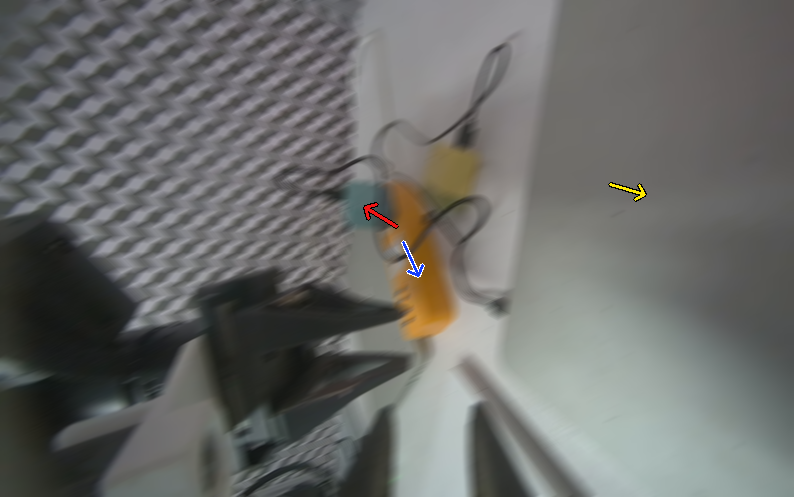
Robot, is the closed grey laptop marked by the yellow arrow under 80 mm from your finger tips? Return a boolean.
False

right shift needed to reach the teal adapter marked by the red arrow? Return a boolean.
False

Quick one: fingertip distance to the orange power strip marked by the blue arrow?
Around 159 mm.

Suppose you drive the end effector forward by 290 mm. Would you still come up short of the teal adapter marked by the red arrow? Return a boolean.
False

